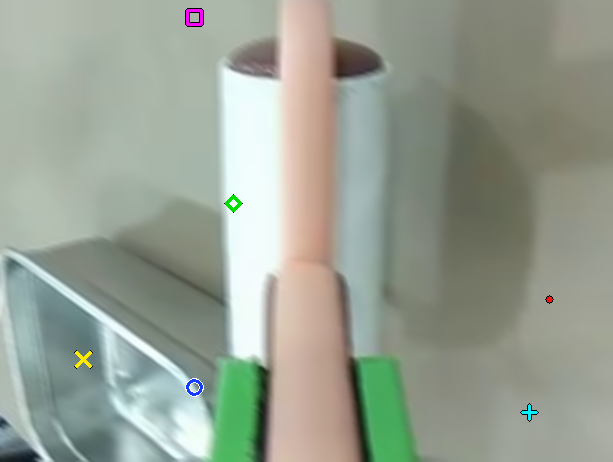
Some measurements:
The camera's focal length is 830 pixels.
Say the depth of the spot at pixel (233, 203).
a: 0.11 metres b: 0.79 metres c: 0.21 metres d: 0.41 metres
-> c: 0.21 metres
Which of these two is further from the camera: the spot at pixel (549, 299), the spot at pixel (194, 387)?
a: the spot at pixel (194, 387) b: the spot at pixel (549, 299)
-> a: the spot at pixel (194, 387)
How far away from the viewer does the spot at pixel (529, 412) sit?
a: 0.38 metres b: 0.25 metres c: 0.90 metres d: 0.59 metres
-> b: 0.25 metres
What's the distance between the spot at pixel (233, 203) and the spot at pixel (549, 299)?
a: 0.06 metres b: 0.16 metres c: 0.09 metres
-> c: 0.09 metres
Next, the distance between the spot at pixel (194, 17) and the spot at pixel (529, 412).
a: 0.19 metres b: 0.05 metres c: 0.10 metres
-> a: 0.19 metres
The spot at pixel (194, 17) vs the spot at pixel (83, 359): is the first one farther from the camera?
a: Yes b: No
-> b: No
